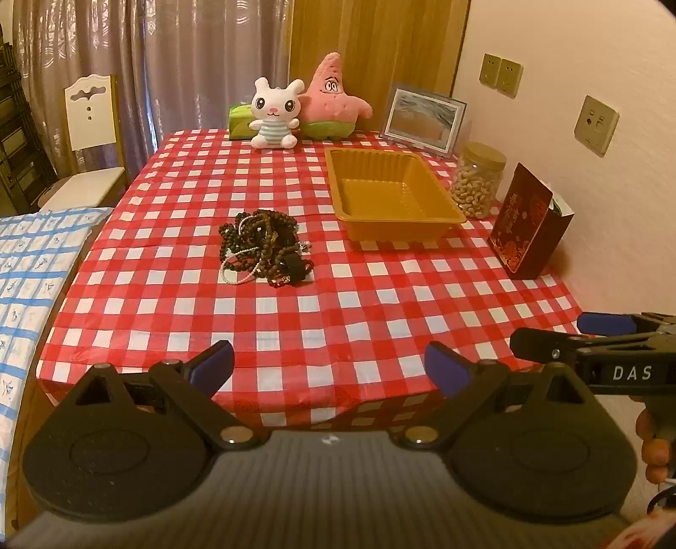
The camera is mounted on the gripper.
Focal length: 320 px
When the point at (69, 348) and the point at (519, 250) are compared by camera distance, the farther is the point at (519, 250).
The extra depth of the point at (378, 116) over the point at (228, 188) is 27 cm.
A string stretched from the point at (315, 87) to the point at (228, 188) would measure 38 cm.
The point at (69, 348) lies at a distance from the point at (519, 250) of about 67 cm.
Judging by eye, the point at (547, 52) is 41 cm from the camera.
The estimated depth of the point at (315, 87) from the camera is 72 cm.
